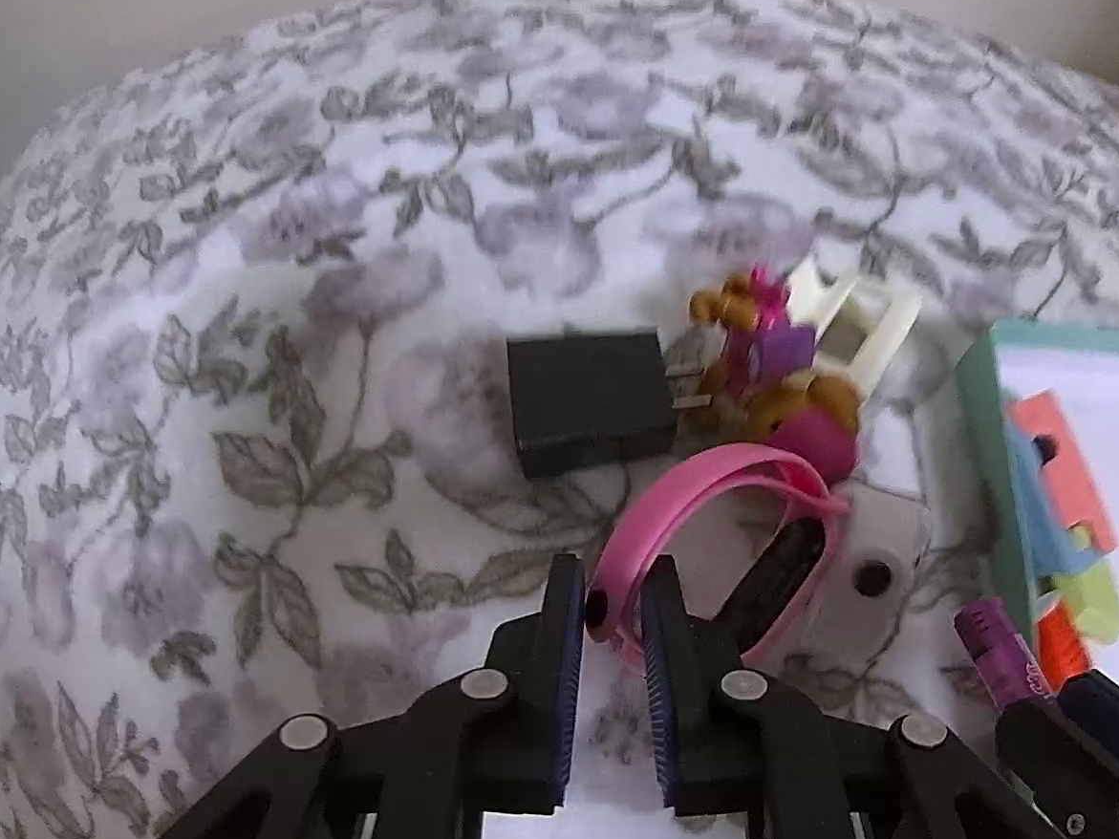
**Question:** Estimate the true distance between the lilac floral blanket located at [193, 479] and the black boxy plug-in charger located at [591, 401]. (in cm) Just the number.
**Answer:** 17.2

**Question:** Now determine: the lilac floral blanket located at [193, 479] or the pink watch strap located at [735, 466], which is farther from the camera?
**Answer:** lilac floral blanket

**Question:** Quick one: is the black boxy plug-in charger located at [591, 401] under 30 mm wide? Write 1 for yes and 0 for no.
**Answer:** 0

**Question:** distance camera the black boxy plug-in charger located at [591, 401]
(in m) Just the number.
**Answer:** 0.181

